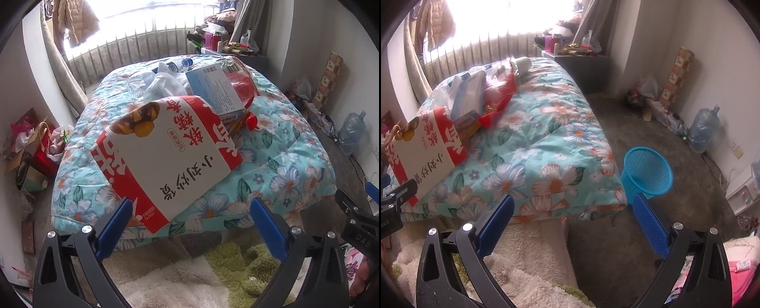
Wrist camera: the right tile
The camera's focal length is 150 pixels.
distance from the spot at (587, 85) to the cluttered dark cabinet at (580, 64) (inches) = 10
the cluttered dark cabinet at (580, 64) camera distance (inches) = 44
the spot at (568, 139) observed depth (inches) = 11
